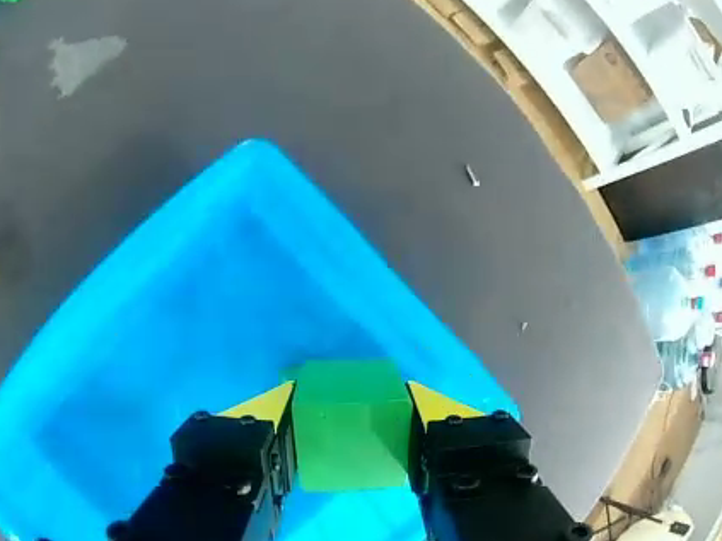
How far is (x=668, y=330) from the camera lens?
0.897 m

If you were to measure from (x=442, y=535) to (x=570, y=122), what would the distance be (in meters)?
1.444

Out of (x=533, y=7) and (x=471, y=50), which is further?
(x=471, y=50)

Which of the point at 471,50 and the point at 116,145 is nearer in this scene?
the point at 116,145

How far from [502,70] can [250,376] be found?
1.432 meters

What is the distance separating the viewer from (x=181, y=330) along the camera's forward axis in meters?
0.169

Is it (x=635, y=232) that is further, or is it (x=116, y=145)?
(x=635, y=232)

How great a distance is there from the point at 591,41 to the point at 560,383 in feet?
3.960

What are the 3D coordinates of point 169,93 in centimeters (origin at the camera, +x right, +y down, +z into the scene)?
(-11.9, -10.8, 18.1)

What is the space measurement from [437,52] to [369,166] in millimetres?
118

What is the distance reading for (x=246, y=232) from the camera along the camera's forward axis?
0.179 meters

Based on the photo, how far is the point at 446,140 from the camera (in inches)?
8.90

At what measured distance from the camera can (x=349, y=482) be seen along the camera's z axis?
0.098 m

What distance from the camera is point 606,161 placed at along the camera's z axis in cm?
111.3

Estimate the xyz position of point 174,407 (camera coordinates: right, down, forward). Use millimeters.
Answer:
(-98, 73, 163)

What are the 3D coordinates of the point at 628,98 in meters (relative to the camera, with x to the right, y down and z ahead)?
(1.011, -0.641, 0.964)

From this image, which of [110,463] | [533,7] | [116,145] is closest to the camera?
[110,463]

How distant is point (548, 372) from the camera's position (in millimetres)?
232

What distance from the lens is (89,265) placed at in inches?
6.33

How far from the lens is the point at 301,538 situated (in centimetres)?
16.6

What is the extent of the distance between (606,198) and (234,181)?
63.58 inches

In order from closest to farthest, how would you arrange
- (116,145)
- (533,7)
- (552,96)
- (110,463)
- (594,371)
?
(110,463)
(116,145)
(594,371)
(533,7)
(552,96)

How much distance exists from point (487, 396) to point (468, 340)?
75mm
